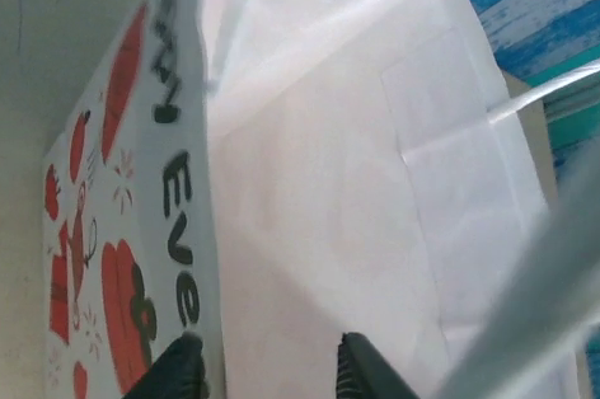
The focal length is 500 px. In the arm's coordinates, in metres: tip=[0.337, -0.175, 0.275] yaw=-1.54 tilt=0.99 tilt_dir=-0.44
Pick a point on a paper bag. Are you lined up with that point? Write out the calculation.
Paper bag: at (378, 207)
Going straight down, the gripper lands at: (25, 376)
Error right in the image: about 0.096 m
Error up in the image: about 0.065 m
Image right, in the arm's axes = (cos(yaw), sin(yaw)) = (cos(-1.54), sin(-1.54)) = (0.031, -1.000)
Image up, in the arm's axes = (-sin(yaw), cos(yaw)) = (1.000, 0.031)
Move = error right * image right + error up * image up = 0.096 * (0.031, -1.000) + 0.065 * (1.000, 0.031) = (0.068, -0.094) m
Target = tip + move = (0.337, -0.175) + (0.068, -0.094) = (0.405, -0.269) m
Length of the move = sqrt(0.068^2 + (-0.094)^2) = 0.116 m
Lined up (within 0.02 m)? 0.116 >= 0.02, so no
